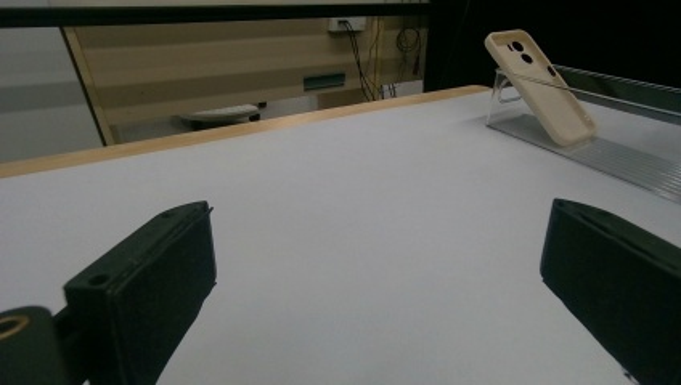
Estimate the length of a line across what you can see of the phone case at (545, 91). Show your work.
Physical span: about 17.0 cm
Edge pixels: (502, 32), (580, 140)
Apparent span = sqrt((580 - 502)^2 + (140 - 32)^2) = 133 px
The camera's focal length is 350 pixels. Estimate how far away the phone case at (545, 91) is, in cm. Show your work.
Distance from the camera = focal length * physical span / apparent span = 350 * 17.0 / 133 = 44.7 cm
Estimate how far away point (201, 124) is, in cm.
202.0
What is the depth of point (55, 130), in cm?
114.9
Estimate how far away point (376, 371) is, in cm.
17.0
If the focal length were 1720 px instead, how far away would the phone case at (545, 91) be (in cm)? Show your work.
Distance from the camera = focal length * physical span / apparent span = 1720 * 17.0 / 133 = 219.8 cm
